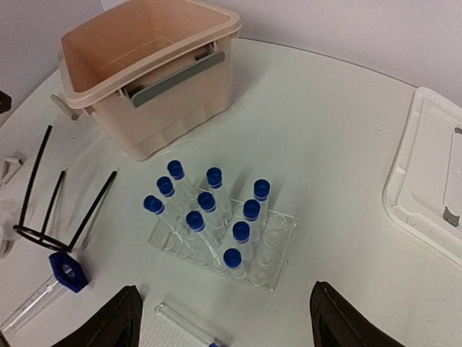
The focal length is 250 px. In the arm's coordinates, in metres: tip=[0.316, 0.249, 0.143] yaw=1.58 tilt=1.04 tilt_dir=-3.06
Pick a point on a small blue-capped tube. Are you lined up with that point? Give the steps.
Small blue-capped tube: pixel (232, 256)
Where the gripper would land if lowered vertically: (242, 309)
Offset right in the picture ≈ -0.002 m
Offset up in the picture ≈ 0.035 m
Picture right, in the arm's axes = (cos(yaw), sin(yaw)) = (cos(1.58), sin(1.58)) = (-0.009, 1.000)
Picture up, in the arm's axes = (-sin(yaw), cos(yaw)) = (-1.000, -0.009)
Move = offset right * picture right + offset up * picture up = -0.002 * (-0.009, 1.000) + 0.035 * (-1.000, -0.009) = (-0.035, -0.002) m
New position = tip + move = (0.316, 0.249) + (-0.035, -0.002) = (0.281, 0.247) m
Distance to move = sqrt((-0.035)^2 + (-0.002)^2) = 0.035 m
Lined up (within 0.02 m)? 0.035 >= 0.02, so no
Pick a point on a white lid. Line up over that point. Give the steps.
White lid: pixel (422, 200)
Where the gripper would land if lowered vertically: (242, 309)
Offset right in the picture ≈ 0.237 m
Offset up in the picture ≈ 0.096 m
Picture right, in the arm's axes = (cos(yaw), sin(yaw)) = (cos(1.58), sin(1.58)) = (-0.009, 1.000)
Picture up, in the arm's axes = (-sin(yaw), cos(yaw)) = (-1.000, -0.009)
Move = offset right * picture right + offset up * picture up = 0.237 * (-0.009, 1.000) + 0.096 * (-1.000, -0.009) = (-0.098, 0.236) m
New position = tip + move = (0.316, 0.249) + (-0.098, 0.236) = (0.218, 0.485) m
Distance to move = sqrt((-0.098)^2 + 0.236^2) = 0.256 m
Lined up before the move (within 0.02 m)? 0.256 >= 0.02, so no
